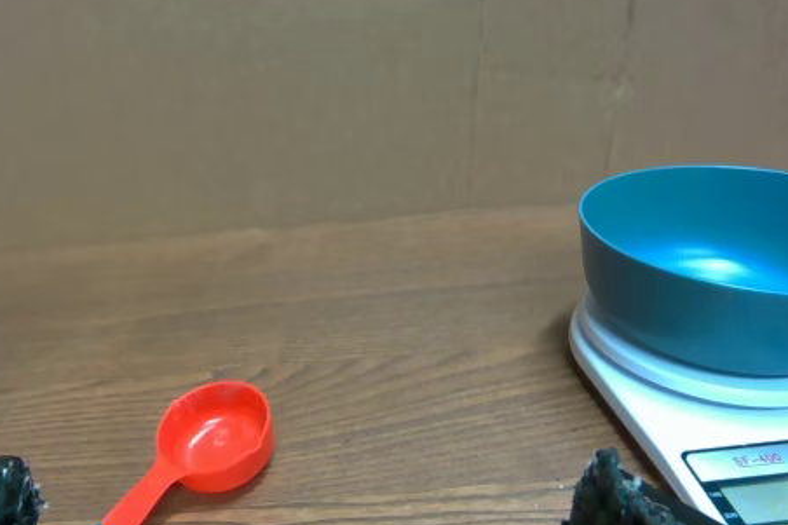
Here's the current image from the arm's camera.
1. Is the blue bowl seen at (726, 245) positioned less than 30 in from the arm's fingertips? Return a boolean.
True
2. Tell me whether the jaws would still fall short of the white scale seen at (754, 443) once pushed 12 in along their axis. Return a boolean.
False
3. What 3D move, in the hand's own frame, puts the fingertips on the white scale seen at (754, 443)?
Right: 8.5 in, then down: 4.6 in, then forward: 5.6 in
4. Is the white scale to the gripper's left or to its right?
Right
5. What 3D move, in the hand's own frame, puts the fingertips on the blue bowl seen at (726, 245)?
Right: 10.8 in, then down: 2.6 in, then forward: 11.0 in
